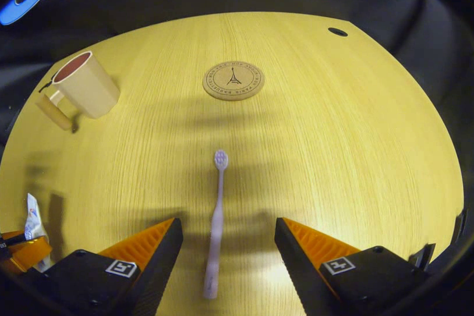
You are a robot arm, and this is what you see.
Question: Reading the image line by line, starting at the top like a page of text, which of the pale pink toothbrush seen at column 220, row 156 or the cup seen at column 82, row 82 comes later?
Answer: The pale pink toothbrush.

Question: The arm sets a ruler down so it separates the cup seen at column 82, row 82 from the pale pink toothbrush seen at column 220, row 156. Which side of the ruler is the cup seen at column 82, row 82 on in the image, right or left?
Answer: Left.

Question: Which direction, right or left, should a viewer glance to move from the short handle seen at column 62, row 123 over to the pale pink toothbrush seen at column 220, row 156 in this picture?
Answer: Right.

Question: Once the picture is rotated 180 degrees, which would have the larger top-origin y pixel value, the pale pink toothbrush seen at column 220, row 156 or the cup seen at column 82, row 82?
Answer: The cup.

